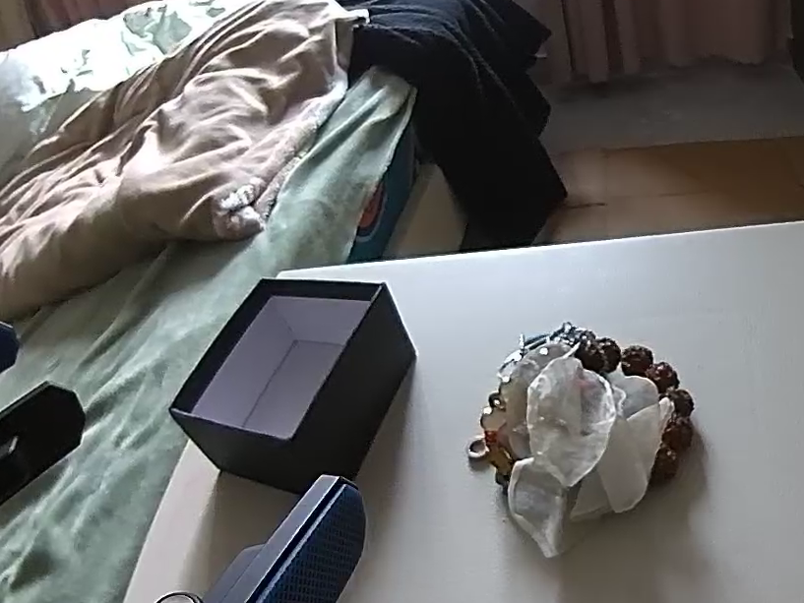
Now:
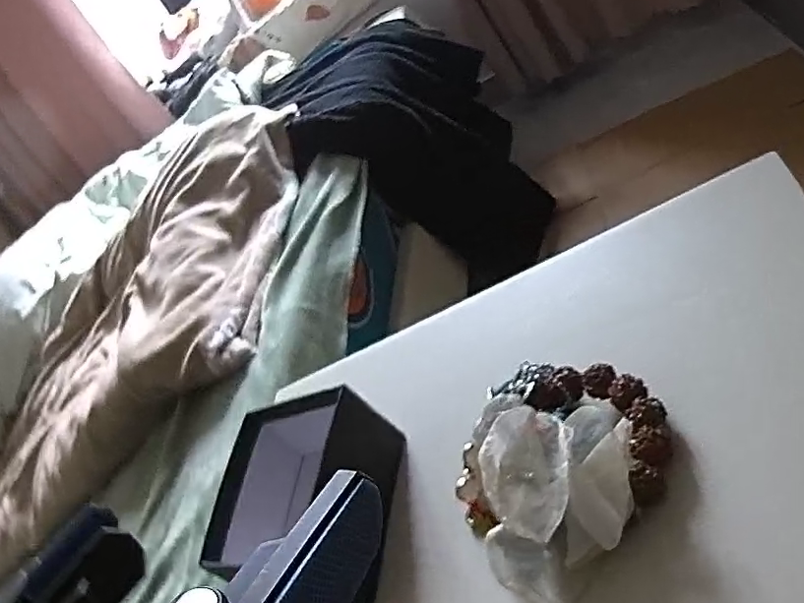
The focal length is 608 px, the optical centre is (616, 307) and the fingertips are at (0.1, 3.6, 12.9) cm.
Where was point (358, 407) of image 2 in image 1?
[389, 311]
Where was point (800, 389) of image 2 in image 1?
out of view
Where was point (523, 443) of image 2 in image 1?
[565, 391]
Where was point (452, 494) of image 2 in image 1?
[472, 421]
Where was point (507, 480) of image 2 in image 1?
[541, 420]
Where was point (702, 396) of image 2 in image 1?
[722, 401]
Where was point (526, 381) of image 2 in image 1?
[566, 339]
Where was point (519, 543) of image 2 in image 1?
[544, 480]
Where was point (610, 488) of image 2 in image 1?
[645, 455]
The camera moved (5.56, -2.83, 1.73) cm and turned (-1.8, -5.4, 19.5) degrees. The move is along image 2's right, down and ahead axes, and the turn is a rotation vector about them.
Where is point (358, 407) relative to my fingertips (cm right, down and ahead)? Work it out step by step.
Same point in image 1: (389, 311)
Lens distortion: too large to triangulate
Depth ≈ 32.4 cm
Right of the camera ≈ -14.8 cm
Down from the camera ≈ 5.8 cm
Offset = (right, down, depth) - fingertips = (-14.8, 5.8, 32.4) - (0.1, 3.6, 12.9) = (-14.9, 2.2, 19.5) cm
Between the fingers? no
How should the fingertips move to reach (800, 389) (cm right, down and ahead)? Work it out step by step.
Same point in image 1: out of view, so can't triangulate
Depth ≈ 26.1 cm
Right of the camera ≈ 8.2 cm
Down from the camera ≈ 3.6 cm
Offset = (right, down, depth) - fingertips = (8.2, 3.6, 26.1) - (0.1, 3.6, 12.9) = (8.1, 0.0, 13.2) cm
Between the fingers? no
